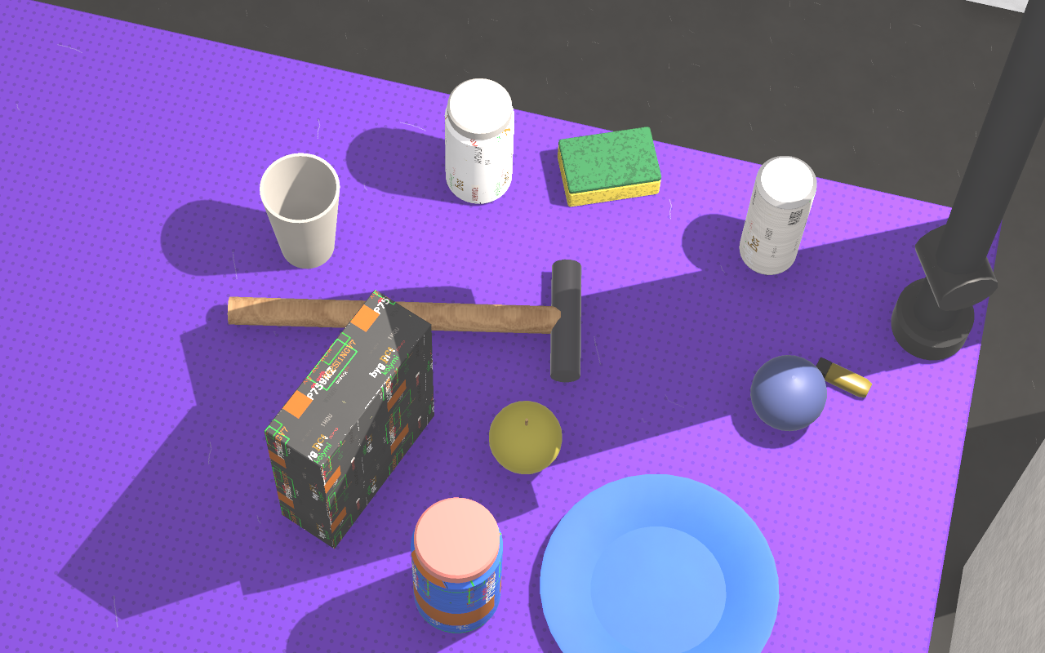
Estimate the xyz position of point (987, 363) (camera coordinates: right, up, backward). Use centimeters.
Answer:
(63.5, -5.1, -294.7)

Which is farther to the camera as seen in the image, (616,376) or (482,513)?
(616,376)

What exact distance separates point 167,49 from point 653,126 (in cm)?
115.5

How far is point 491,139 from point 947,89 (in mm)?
1402

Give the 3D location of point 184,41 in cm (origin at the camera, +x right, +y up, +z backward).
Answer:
(-32.4, 27.4, -207.4)

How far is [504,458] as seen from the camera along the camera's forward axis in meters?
1.854

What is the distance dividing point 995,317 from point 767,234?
3.790 feet

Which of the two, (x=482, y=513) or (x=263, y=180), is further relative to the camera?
(x=263, y=180)

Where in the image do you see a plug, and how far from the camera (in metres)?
(843, 378), 1.922 metres

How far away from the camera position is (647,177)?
1.986 m

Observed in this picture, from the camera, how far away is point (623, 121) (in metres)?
3.099

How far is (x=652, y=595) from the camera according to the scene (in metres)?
1.841

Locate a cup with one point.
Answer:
(302, 198)

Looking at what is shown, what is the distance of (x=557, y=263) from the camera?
6.414ft

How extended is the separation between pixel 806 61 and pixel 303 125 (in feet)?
4.230

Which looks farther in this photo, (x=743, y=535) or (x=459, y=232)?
(x=459, y=232)

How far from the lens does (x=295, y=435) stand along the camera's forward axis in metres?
1.697

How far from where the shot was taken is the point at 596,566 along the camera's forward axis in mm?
1851

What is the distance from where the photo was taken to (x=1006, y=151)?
1.633m
